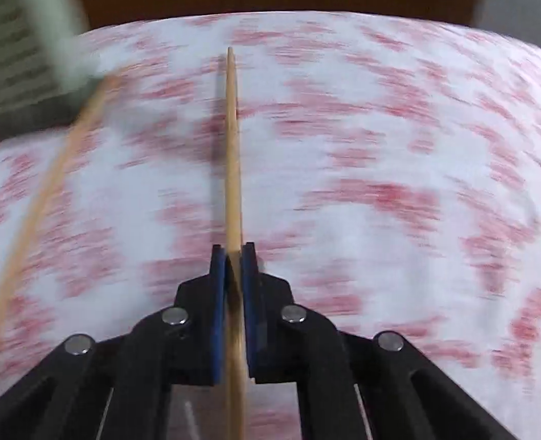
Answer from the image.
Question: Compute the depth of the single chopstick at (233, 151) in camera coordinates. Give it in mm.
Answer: about 160 millimetres

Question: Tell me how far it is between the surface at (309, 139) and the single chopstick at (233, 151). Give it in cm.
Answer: about 4.5 centimetres

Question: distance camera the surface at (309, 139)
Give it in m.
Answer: about 0.174 metres

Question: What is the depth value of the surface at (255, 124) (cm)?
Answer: about 17.9 centimetres

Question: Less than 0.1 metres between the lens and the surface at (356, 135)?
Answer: no

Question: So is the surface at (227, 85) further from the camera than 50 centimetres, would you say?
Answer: no

